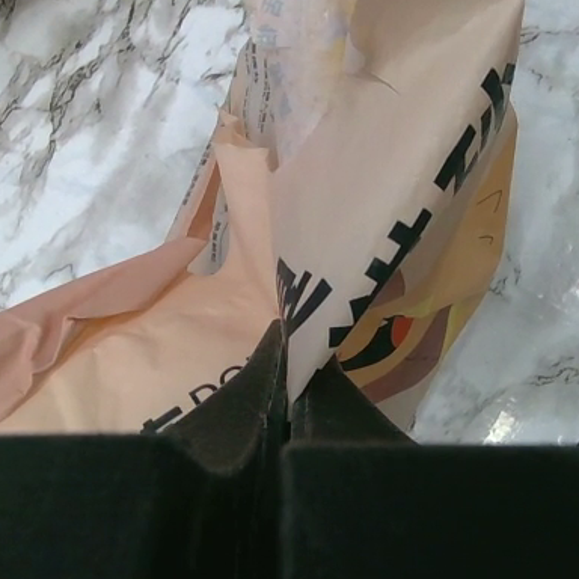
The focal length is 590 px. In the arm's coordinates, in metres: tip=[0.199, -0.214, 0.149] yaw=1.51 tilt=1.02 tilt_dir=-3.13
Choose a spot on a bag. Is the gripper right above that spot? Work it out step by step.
Bag: at (343, 216)
Where the gripper would land: (346, 339)
Error right in the image ≈ 0.016 m
Error up in the image ≈ 0.020 m
Image right, in the arm's axes = (cos(yaw), sin(yaw)) = (cos(1.51), sin(1.51)) = (0.061, 0.998)
Image up, in the arm's axes = (-sin(yaw), cos(yaw)) = (-0.998, 0.061)
Move = error right × image right + error up × image up = 0.016 × (0.061, 0.998) + 0.020 × (-0.998, 0.061) = (-0.019, 0.017) m
Goal = tip + move = (0.199, -0.214) + (-0.019, 0.017) = (0.180, -0.197) m
Distance to move = √((-0.019)² + 0.017²) = 0.025 m
Lined up (within 0.02 m)? 0.025 ≥ 0.02, so no
